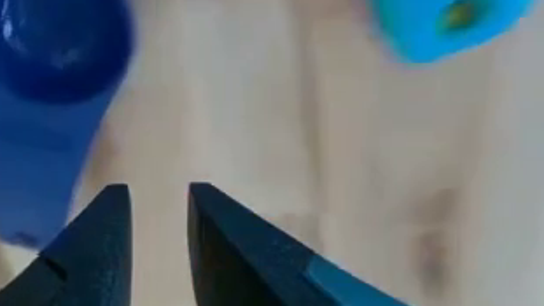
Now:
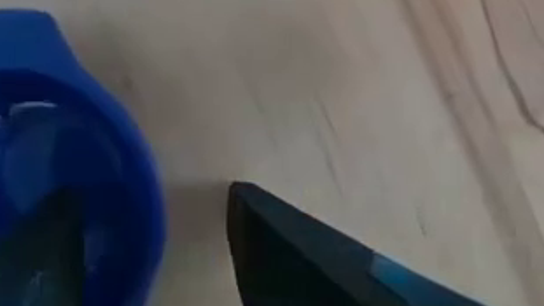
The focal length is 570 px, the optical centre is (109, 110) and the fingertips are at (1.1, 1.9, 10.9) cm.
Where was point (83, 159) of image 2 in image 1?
[81, 4]
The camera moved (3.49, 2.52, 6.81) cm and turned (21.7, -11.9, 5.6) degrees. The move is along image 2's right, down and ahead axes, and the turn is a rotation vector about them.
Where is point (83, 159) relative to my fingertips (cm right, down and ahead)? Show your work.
In image 1: (81, 4)
Lens distortion: small
With the camera's turn undone = (81, 4) rotated by (-21.7, 11.9, -5.6) degrees = (202, 220)
Disparity in x = 202 - 83 = 119 px
Pixels from centre = 202 - 109 = 93 px
Depth = (focal length * move right - pixels from centre * move ahead) / disparity = (570 * 3.49 - 93 * 6.81) / 119 = (1989.3 - 633.33) / 119 = 1355.97 / 119 = 11.4 cm
Right of the camera = (x - centre x) * depth / focal length = (83 - 109) * 11.4 / 570 = -0.5 cm
Down from the camera = (y - centre y) * depth / focal length = (159 - 110) * 11.4 / 570 = 1.0 cm
From the fingertips = (right, down, depth) - fingertips = (-0.5, 1.0, 11.4) - (1.1, 1.9, 10.9) = (-1.6, -0.9, 0.5) cm
Would closing now pinch that exact spot? maybe
